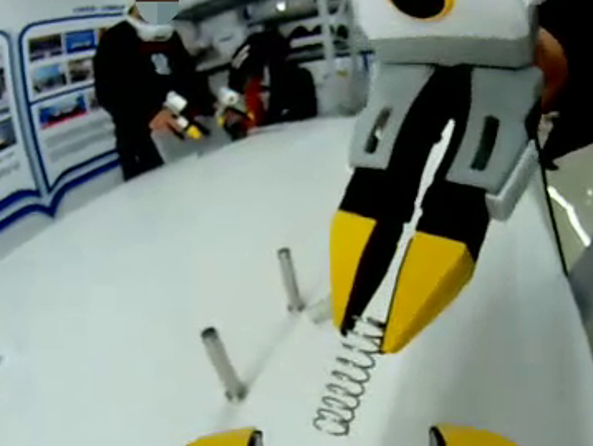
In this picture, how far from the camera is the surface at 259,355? Approx. 25.7 cm
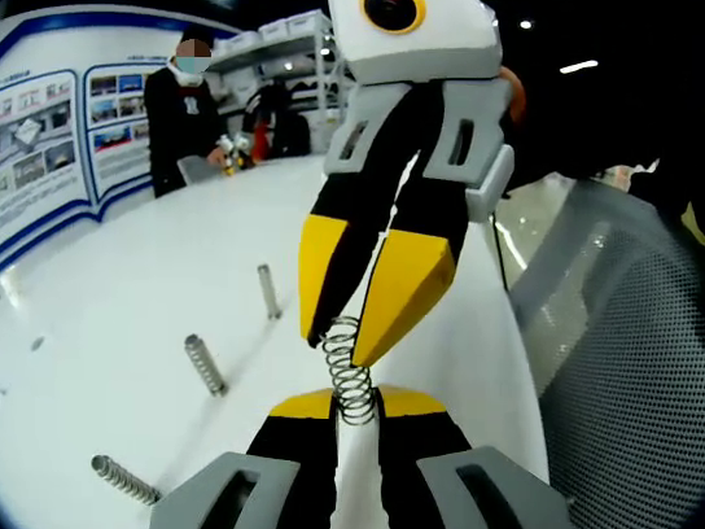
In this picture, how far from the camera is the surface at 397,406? Approx. 8.5 cm
